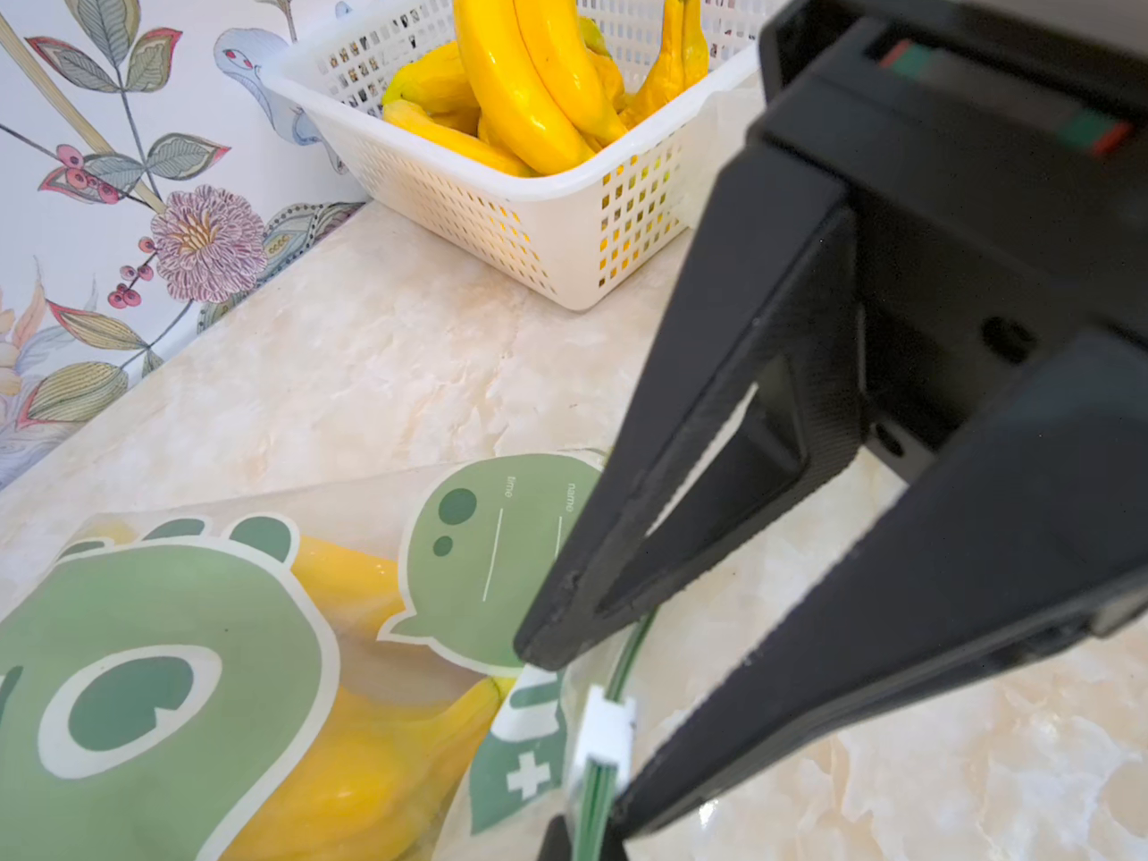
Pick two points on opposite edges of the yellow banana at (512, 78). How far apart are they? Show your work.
Actual span ≈ 3.7 cm
Edges: (476, 96), (535, 67)
Span in the image = √((535 − 476)² + (96 − 67)²) = 66 px
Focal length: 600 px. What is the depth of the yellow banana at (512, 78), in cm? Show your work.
Distance = focal length × actual span ÷ span in the image = 600 × 3.7 ÷ 66 = 33.6 cm
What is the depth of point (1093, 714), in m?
0.223
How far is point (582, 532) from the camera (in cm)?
9.3
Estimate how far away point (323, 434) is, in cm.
37.7
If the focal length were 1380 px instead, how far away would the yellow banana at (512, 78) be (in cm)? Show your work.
Distance = focal length × actual span ÷ span in the image = 1380 × 3.7 ÷ 66 = 77.4 cm
